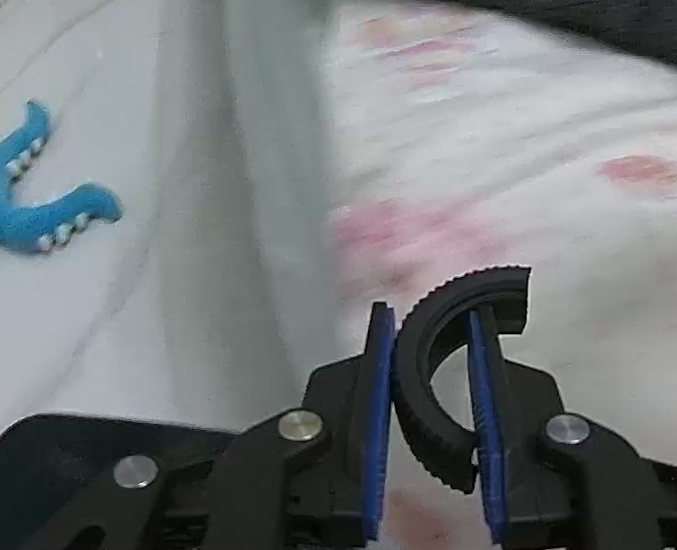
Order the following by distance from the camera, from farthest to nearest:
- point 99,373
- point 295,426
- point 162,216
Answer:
point 162,216 > point 99,373 > point 295,426

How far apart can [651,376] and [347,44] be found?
0.563 ft

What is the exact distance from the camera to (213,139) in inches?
30.35

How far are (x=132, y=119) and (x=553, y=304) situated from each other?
0.79m

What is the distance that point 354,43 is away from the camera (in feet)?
0.70

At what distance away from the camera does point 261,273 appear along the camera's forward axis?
66.1 cm

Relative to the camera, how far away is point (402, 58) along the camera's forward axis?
0.20m

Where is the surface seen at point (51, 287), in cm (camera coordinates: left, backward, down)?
(37.1, -64.3, 3.0)

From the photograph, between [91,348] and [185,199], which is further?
[185,199]

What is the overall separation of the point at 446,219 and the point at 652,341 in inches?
2.82

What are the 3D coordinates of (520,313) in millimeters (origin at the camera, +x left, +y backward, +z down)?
(-39, -116, 9)

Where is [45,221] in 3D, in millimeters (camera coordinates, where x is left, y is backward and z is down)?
(390, -653, -53)

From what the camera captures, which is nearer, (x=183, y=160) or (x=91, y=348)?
(x=91, y=348)

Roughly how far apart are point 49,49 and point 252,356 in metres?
0.74

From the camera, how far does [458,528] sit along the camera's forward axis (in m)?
0.14

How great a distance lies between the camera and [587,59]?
7.80 inches

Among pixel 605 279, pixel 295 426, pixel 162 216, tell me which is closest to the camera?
pixel 295 426

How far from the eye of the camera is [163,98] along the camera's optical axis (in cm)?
81.7

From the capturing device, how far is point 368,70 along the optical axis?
20.5cm

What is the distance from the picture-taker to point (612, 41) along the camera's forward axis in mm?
206

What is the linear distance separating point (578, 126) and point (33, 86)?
959 millimetres

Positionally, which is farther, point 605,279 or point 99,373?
point 99,373

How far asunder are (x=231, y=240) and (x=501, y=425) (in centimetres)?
62.6
